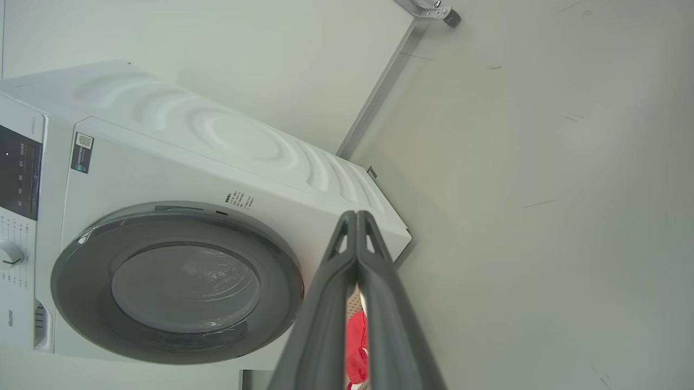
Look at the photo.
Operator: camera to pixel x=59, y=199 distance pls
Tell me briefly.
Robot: 40.5 centimetres or so.
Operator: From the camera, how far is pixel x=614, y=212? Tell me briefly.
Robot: Maybe 35.8 centimetres.
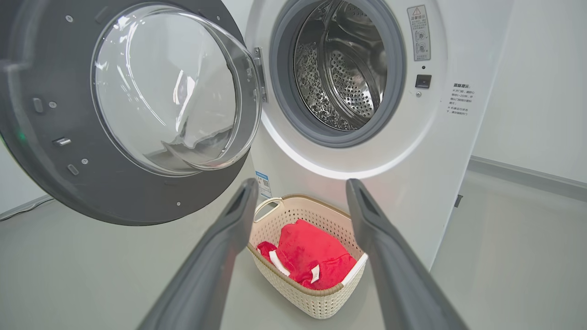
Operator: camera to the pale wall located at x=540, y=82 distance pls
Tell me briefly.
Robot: 66.5 centimetres or so.
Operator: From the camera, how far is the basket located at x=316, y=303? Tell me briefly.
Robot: Maybe 41.9 centimetres.
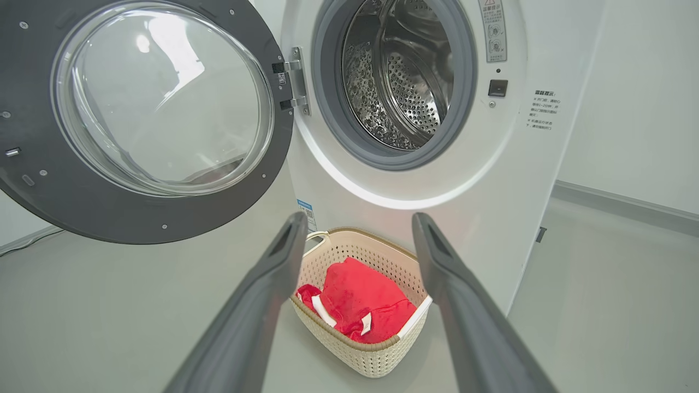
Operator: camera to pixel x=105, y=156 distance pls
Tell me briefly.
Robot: 28.7 centimetres or so.
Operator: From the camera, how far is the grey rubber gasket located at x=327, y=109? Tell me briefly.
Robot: Maybe 55.3 centimetres.
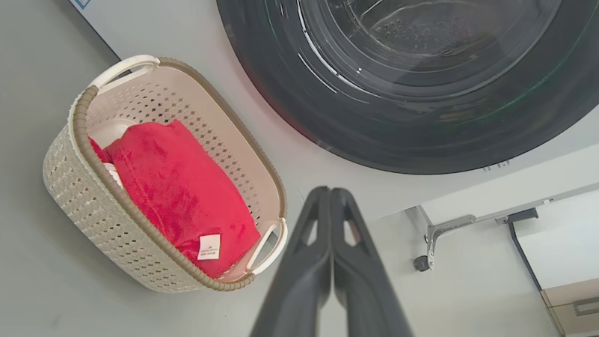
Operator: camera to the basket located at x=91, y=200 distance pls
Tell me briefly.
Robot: 37.1 centimetres or so.
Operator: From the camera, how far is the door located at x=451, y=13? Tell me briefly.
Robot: Maybe 43.2 centimetres.
